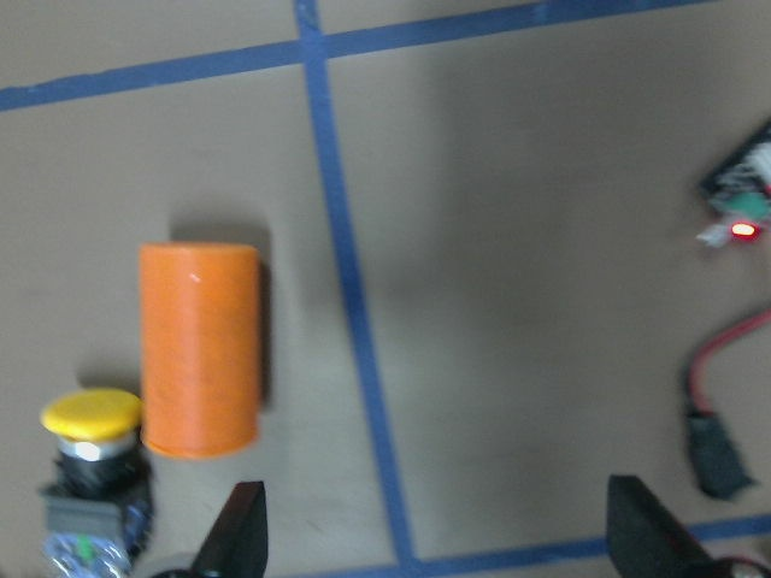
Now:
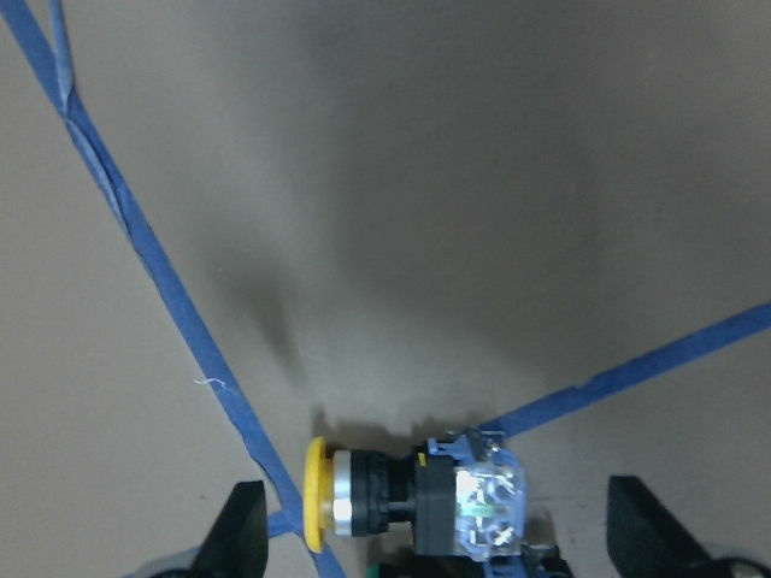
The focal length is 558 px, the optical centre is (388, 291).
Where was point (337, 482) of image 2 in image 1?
out of view
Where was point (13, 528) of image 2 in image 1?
out of view
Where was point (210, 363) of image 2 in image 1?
out of view
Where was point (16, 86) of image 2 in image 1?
out of view
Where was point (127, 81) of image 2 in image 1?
out of view
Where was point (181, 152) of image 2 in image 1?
out of view
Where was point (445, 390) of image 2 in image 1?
out of view
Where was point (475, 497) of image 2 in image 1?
out of view
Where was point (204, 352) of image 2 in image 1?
out of view
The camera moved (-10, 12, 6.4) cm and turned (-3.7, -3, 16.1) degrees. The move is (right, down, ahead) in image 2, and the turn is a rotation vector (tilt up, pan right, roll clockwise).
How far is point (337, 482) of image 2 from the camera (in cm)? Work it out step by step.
Match in image 1: out of view, so can't triangulate
Depth by eye ≈ 18.9 cm
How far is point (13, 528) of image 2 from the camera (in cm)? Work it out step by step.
Match in image 1: out of view, so can't triangulate
Depth by eye ≈ 22.9 cm
